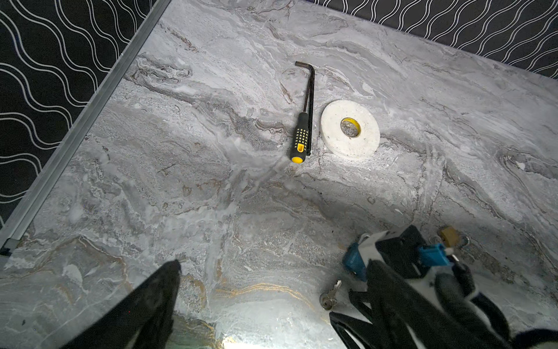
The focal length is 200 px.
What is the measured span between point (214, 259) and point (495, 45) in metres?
0.870

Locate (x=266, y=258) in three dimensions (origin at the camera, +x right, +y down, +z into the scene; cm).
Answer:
(-1.1, 12.6, 27.6)

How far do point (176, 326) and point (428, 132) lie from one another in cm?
53.2

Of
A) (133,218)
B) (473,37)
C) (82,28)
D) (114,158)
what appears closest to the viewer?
(133,218)

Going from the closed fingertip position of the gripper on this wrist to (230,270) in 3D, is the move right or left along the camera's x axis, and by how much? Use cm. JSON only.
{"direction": "left", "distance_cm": 5.9}

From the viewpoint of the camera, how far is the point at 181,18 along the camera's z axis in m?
0.416

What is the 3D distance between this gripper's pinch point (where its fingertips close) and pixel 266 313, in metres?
0.207

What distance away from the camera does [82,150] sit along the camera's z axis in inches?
11.40

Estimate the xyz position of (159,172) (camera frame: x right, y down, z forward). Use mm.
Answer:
(-174, 14, 296)

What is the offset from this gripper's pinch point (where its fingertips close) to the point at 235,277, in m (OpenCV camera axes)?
(-0.052, 0.092, 0.168)

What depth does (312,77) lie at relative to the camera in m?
0.403

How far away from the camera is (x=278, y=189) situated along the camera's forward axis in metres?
0.315

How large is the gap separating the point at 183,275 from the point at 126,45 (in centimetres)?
45.3

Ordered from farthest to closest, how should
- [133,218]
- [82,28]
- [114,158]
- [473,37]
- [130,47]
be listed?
1. [473,37]
2. [130,47]
3. [82,28]
4. [114,158]
5. [133,218]

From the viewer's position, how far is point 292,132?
0.356 m

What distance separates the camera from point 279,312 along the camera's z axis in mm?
256

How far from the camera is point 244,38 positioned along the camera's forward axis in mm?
423

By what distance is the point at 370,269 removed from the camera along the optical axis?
10.1cm

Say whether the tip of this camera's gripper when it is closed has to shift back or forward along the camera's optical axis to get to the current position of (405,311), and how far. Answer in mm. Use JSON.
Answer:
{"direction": "back", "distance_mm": 23}

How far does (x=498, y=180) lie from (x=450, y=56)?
32.3 centimetres

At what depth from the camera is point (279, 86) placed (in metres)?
0.390

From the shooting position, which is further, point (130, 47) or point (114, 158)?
point (130, 47)

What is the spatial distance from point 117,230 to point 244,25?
43.8cm

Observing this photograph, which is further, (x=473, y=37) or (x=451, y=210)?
(x=473, y=37)

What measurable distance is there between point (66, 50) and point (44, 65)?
0.042 meters

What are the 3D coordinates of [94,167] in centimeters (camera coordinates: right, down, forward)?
(-26.3, 0.6, 28.4)

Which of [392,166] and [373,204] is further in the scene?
[392,166]
